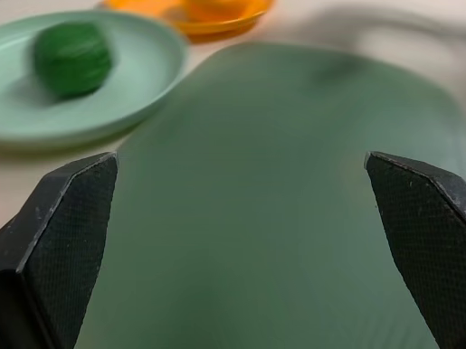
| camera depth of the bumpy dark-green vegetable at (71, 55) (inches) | 10 |
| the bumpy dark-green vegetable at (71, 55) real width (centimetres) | 5 |
